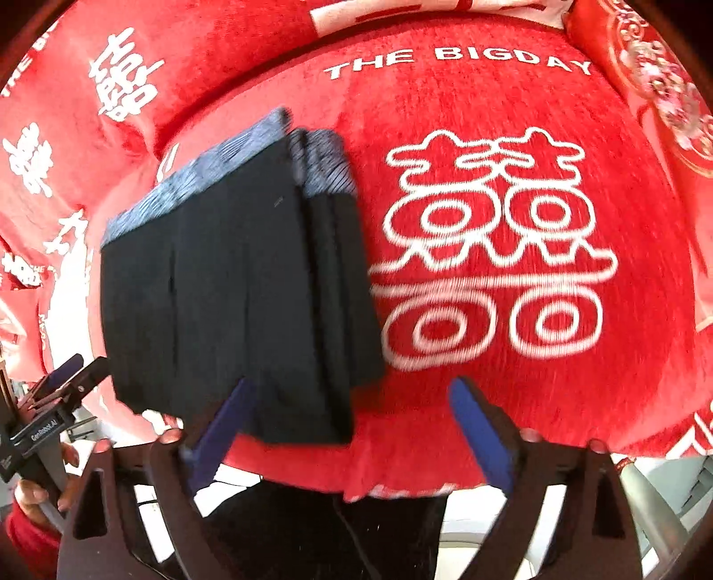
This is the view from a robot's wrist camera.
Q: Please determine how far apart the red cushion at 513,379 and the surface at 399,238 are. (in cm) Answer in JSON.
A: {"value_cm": 13.2}
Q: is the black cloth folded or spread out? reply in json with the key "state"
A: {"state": "folded"}
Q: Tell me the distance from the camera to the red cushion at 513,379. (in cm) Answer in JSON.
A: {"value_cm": 16.1}
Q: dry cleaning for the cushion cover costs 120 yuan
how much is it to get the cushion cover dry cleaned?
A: dry cleaning the cushion cover costs 120 yuan.
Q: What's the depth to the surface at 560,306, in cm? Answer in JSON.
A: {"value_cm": 15.2}
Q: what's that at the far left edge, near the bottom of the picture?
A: it's a hand holding a black gripper device, with a red sleeve at the wrist.
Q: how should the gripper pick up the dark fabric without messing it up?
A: pinch all the layers together gently and lift slowly, keeping it level so it doesn't come undone.
